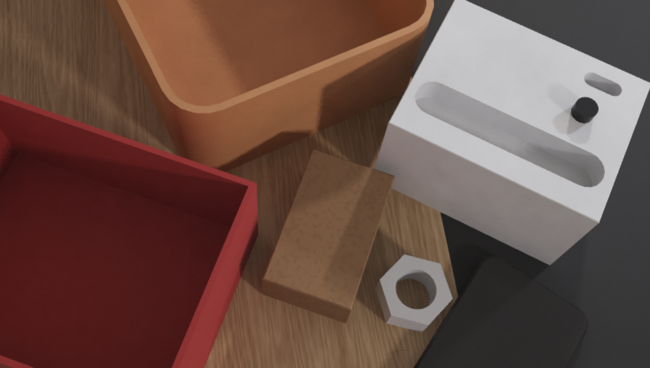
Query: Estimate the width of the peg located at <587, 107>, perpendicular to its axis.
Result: 13mm
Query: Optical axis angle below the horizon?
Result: 66°
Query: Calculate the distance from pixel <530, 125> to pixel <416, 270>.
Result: 108mm
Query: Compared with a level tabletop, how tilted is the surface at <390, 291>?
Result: 0°
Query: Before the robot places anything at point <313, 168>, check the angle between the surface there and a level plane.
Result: 0°
